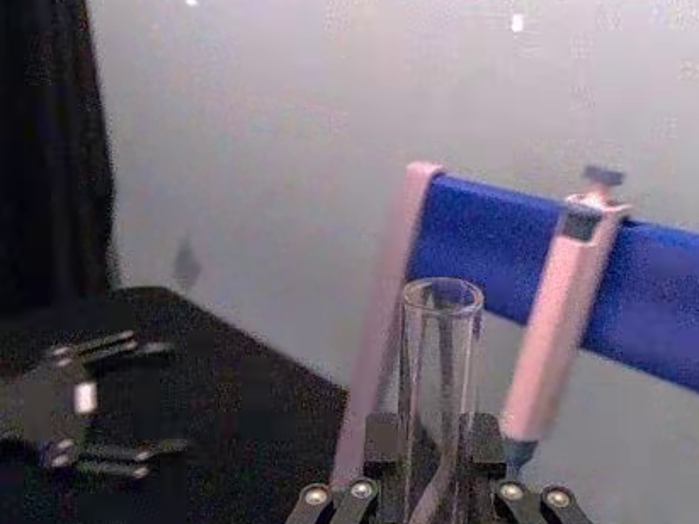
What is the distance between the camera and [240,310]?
2.675 feet

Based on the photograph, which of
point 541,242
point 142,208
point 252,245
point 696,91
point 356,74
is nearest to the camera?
point 541,242

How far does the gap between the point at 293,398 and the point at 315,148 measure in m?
0.245

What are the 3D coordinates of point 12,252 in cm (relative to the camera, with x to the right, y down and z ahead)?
(-46.4, -1.4, 95.9)

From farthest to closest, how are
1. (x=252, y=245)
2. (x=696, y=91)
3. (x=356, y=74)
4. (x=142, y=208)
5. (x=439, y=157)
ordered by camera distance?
(x=142, y=208) → (x=252, y=245) → (x=356, y=74) → (x=439, y=157) → (x=696, y=91)

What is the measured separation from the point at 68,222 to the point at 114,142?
0.428 ft

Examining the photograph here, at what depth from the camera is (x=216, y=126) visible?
0.763 m

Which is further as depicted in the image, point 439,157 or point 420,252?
point 439,157

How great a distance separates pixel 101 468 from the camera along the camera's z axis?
1.257 ft

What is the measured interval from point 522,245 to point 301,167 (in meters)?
0.352

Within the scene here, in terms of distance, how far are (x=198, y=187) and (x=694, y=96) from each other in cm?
59.1

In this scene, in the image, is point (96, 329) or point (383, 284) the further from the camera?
point (96, 329)

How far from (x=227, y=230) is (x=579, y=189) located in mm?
460

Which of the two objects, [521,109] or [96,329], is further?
[96,329]

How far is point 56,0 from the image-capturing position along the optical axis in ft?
2.953

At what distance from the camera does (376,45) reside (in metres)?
0.555

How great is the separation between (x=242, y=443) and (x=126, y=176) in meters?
0.502

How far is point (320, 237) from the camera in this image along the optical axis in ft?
2.201

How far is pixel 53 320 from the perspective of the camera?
824mm

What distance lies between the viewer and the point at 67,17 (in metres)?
0.910

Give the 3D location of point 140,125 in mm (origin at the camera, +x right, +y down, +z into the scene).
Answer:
(-274, -181, 894)

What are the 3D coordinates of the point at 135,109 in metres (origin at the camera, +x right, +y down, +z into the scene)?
(-0.282, -0.202, 0.896)

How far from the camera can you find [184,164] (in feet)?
2.733
